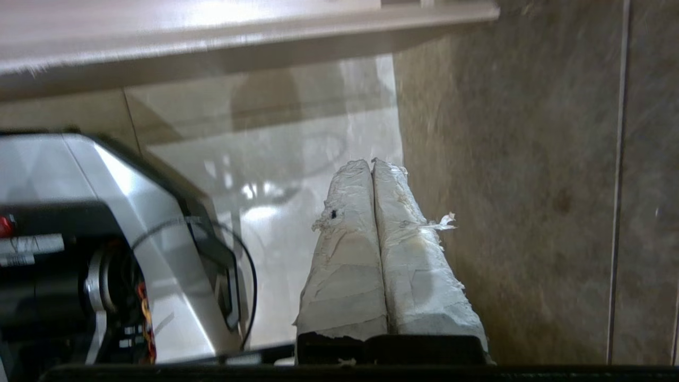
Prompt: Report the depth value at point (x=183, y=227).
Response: 53.5cm

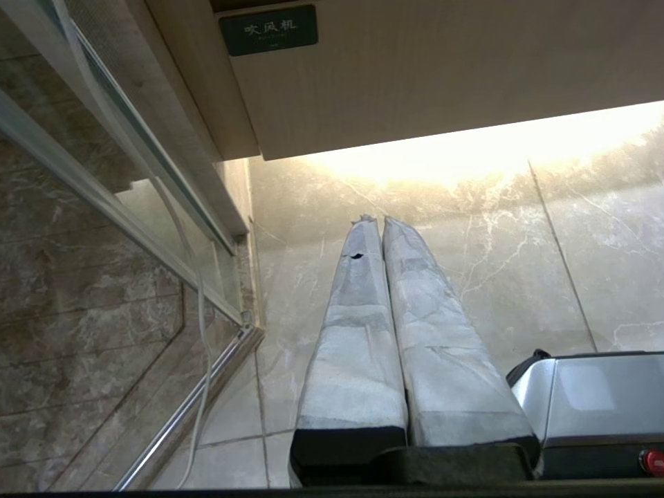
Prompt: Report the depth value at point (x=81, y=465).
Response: 67.5cm

